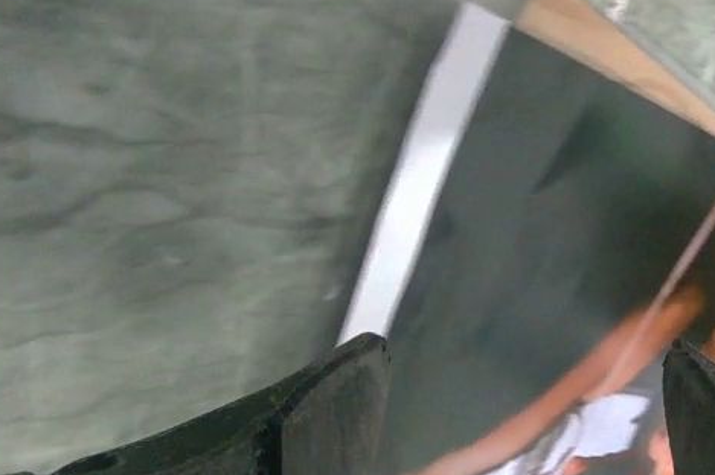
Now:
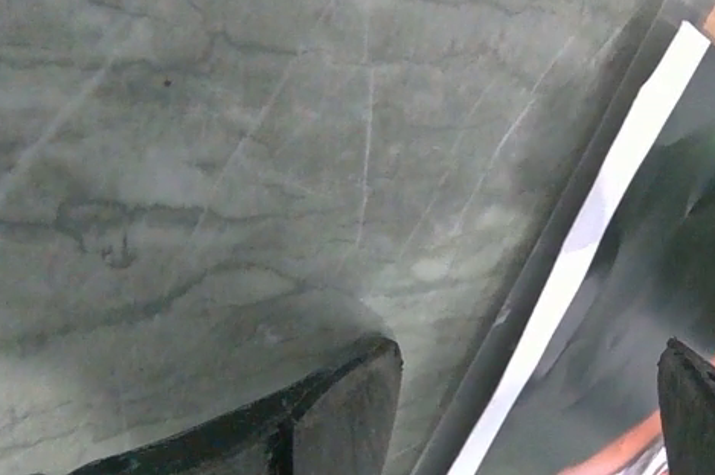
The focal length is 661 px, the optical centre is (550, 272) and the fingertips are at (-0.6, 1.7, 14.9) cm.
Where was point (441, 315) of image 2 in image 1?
[339, 253]
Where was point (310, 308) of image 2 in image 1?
[206, 234]
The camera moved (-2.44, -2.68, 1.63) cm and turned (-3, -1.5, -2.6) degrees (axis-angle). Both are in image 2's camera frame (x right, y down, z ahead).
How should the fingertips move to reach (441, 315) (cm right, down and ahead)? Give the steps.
Match in image 1: (339, 253)
Lens distortion: small
Without the rotation = (339, 253) rotated by (3, 1.5, 2.6) degrees = (359, 209)
Disparity in y = 209 - 315 = -106 px
Pixels from centre = 209 - 272 = -63 px
Depth = (focal length * move down - pixels from centre * move ahead) / disparity = (661 * (-2.68) - (-63) * 1.63) / (-106) = (-1771.48 - (-102.69)) / (-106) = -1668.79 / (-106) = 15.7 cm
Right of the camera = (x - centre x) * depth / focal length = (441 - 550) * 15.7 / 661 = -2.6 cm
Down from the camera = (y - centre y) * depth / focal length = (315 - 272) * 15.7 / 661 = 1.0 cm
Offset = (right, down, depth) - fingertips = (-2.6, 1.0, 15.7) - (-0.6, 1.7, 14.9) = (-2.0, -0.7, 0.8) cm
If I closed now, would that point be between the fingertips? maybe
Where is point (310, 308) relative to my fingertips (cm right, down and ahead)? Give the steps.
Match in image 1: (206, 234)
Lens distortion: small
Without the rotation = (206, 234) rotated by (3, 1.5, 2.6) degrees = (229, 185)
Disparity in y = 185 - 308 = -123 px
Pixels from centre = 185 - 272 = -87 px
Depth = (focal length * move down - pixels from centre * move ahead) / disparity = (661 * (-2.68) - (-87) * 1.63) / (-123) = (-1771.48 - (-141.81)) / (-123) = -1629.67 / (-123) = 13.2 cm
Right of the camera = (x - centre x) * depth / focal length = (310 - 550) * 13.2 / 661 = -4.8 cm
Down from the camera = (y - centre y) * depth / focal length = (308 - 272) * 13.2 / 661 = 0.7 cm
Offset = (right, down, depth) - fingertips = (-4.8, 0.7, 13.2) - (-0.6, 1.7, 14.9) = (-4.2, -1.0, -1.7) cm
If I closed now, would that point be between the fingertips? no
